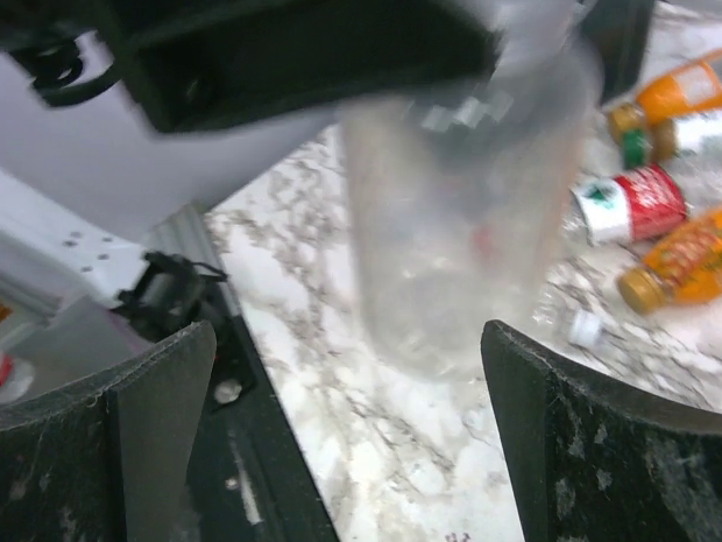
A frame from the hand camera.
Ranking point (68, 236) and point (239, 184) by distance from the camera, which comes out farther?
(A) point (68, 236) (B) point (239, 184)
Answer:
B
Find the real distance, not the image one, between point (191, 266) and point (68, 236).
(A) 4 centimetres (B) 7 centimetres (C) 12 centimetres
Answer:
C
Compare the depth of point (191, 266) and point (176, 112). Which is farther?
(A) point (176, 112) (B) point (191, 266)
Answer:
B
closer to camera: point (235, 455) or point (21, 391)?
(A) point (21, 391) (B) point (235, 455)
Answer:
B
